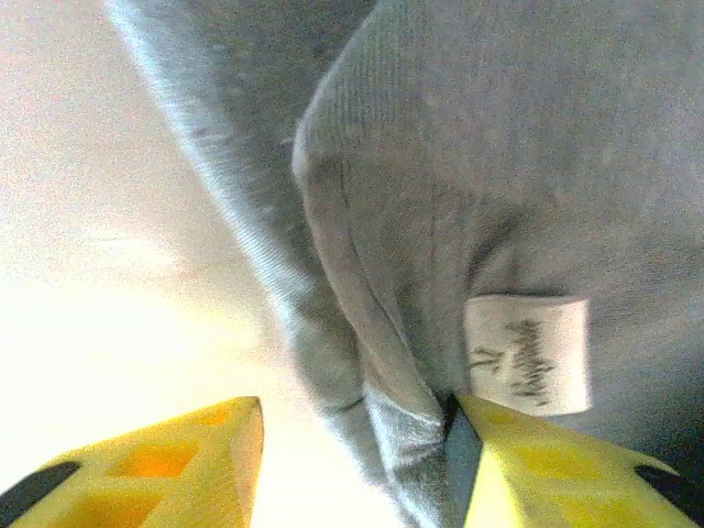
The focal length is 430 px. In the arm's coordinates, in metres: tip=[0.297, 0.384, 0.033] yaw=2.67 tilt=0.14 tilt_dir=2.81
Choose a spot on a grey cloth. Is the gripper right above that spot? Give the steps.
Grey cloth: at (490, 147)
Going straight down, the gripper lands at: (352, 396)
Error right in the picture ≈ 0.027 m
Error up in the picture ≈ 0.055 m
Picture right, in the arm's axes = (cos(yaw), sin(yaw)) = (cos(2.67), sin(2.67)) = (-0.891, 0.454)
Picture up, in the arm's axes = (-sin(yaw), cos(yaw)) = (-0.454, -0.891)
Move = error right · picture right + error up · picture up = 0.027 · (-0.891, 0.454) + 0.055 · (-0.454, -0.891) = (-0.049, -0.037) m
New position = tip + move = (0.297, 0.384) + (-0.049, -0.037) = (0.248, 0.347) m
Distance to move = √((-0.049)² + (-0.037)²) = 0.061 m
Lined up (within 0.02 m)? 0.061 ≥ 0.02, so no
